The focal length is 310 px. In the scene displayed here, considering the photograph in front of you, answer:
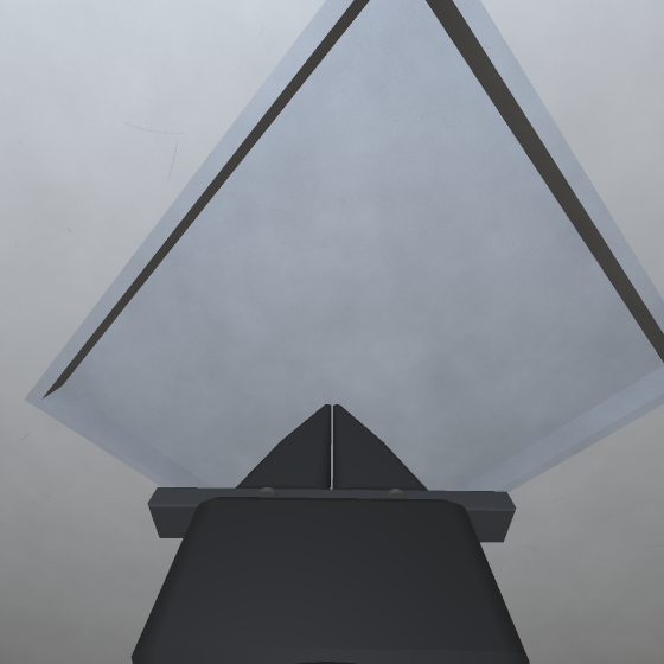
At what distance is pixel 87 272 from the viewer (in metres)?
0.181

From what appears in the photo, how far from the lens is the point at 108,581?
0.961ft

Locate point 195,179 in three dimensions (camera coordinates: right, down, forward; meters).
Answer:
(-0.064, -0.071, 0.144)

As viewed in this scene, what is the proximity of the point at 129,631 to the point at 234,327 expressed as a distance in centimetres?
37.8

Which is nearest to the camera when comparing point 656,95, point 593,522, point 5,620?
point 656,95

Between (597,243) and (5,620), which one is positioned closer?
(597,243)

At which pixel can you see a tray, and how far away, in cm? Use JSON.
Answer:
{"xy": [374, 274], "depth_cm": 17.5}

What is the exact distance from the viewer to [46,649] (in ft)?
1.121

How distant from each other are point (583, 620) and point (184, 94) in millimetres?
531

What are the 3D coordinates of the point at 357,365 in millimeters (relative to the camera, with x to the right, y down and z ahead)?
(16, 22, 197)

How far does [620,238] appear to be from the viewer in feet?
0.494

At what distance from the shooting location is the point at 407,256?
0.560 feet

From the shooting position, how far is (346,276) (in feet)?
0.576

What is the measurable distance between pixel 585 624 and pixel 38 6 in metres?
0.599

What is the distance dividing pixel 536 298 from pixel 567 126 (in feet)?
0.279

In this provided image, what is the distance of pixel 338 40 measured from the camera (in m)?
0.136

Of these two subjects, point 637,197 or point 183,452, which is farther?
point 183,452

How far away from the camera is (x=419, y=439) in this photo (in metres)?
0.219
